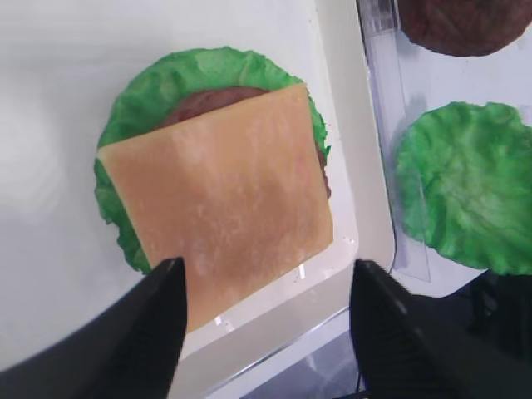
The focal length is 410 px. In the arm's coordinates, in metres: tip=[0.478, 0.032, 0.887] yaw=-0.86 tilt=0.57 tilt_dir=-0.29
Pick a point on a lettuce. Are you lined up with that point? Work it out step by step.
Lettuce: at (133, 107)
Going straight down, the gripper lands at: (208, 241)
Offset right in the image: about -0.024 m
Offset up in the image: about 0.055 m
Image right, in the arm's axes = (cos(yaw), sin(yaw)) = (cos(-0.86), sin(-0.86)) = (0.652, -0.758)
Image up, in the arm's axes = (-sin(yaw), cos(yaw)) = (0.758, 0.652)
Move = offset right * image right + offset up * image up = -0.024 * (0.652, -0.758) + 0.055 * (0.758, 0.652) = (0.026, 0.054) m
New position = tip + move = (0.478, 0.032) + (0.026, 0.054) = (0.504, 0.086) m
Length of the move = sqrt(0.026^2 + 0.054^2) = 0.060 m
Lined up (within 0.02 m)? 0.060 >= 0.02, so no
